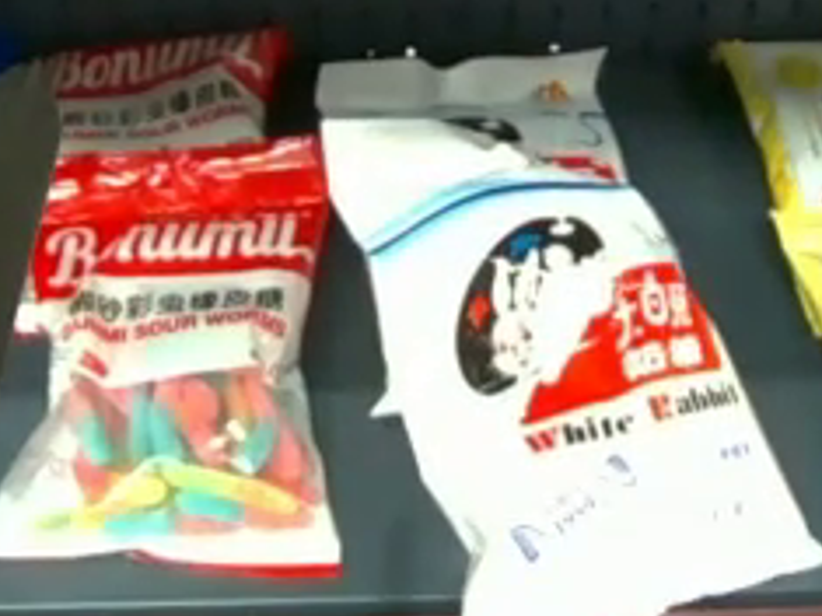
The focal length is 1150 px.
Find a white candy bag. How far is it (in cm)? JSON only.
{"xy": [603, 481], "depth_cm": 39.2}
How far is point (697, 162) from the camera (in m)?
0.55
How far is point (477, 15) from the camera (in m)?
0.58
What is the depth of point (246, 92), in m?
0.54
